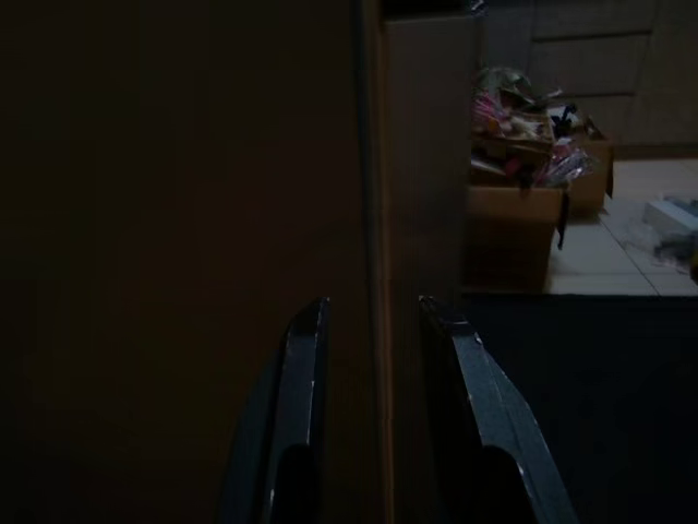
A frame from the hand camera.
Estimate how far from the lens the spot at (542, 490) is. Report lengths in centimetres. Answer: I'd say 6.3 centimetres.
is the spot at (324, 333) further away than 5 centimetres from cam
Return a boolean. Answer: True
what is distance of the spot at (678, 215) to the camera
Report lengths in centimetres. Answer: 141.8 centimetres, roughly.
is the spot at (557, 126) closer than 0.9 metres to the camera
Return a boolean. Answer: False
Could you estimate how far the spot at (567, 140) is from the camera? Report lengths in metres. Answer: 1.248 metres, roughly.
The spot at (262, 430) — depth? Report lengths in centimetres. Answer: The spot at (262, 430) sits about 7.3 centimetres away.
